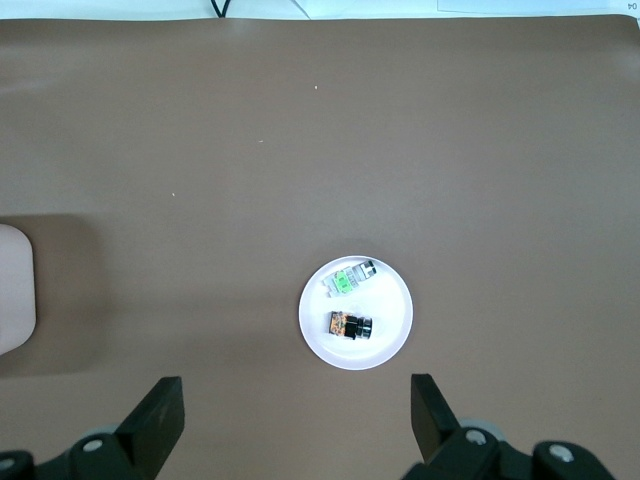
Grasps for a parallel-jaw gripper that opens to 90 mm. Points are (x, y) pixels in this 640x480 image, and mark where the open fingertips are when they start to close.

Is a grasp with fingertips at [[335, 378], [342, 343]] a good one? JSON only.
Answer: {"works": true}

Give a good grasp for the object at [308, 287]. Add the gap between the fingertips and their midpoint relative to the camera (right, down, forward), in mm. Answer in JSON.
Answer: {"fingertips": [[387, 287], [405, 274]], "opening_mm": 36, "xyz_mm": [123, 65, 640]}

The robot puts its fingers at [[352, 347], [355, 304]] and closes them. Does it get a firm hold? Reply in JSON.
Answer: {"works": true}

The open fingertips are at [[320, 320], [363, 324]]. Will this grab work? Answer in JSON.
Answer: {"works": false, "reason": "finger_hits_object"}

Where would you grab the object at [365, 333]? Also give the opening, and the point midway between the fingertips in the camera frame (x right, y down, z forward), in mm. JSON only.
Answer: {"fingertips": [[347, 342], [351, 306]], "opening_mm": 59, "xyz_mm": [44, 136, 633]}

